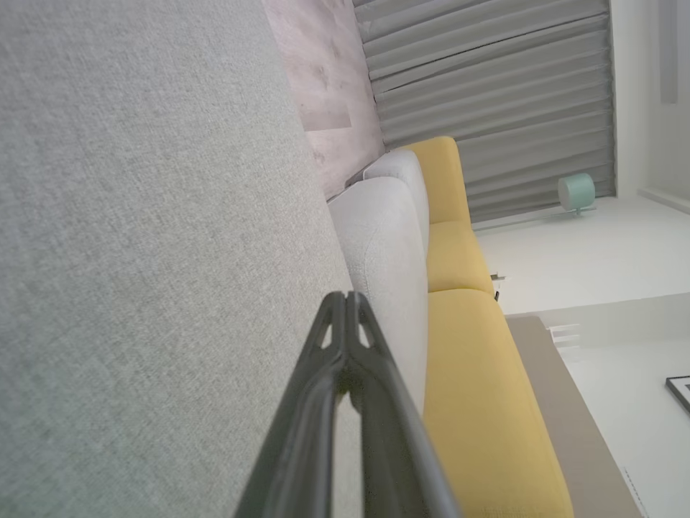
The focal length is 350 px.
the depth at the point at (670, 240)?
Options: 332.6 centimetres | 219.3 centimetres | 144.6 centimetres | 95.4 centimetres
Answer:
219.3 centimetres
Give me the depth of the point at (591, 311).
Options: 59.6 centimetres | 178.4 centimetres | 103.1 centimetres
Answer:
178.4 centimetres
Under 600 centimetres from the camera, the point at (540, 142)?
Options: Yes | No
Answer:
Yes
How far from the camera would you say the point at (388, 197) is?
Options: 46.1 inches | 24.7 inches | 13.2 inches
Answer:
46.1 inches
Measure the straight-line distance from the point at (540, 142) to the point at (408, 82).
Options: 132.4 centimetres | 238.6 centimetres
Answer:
132.4 centimetres
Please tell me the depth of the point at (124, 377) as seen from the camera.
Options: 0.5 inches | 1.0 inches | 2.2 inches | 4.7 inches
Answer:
4.7 inches
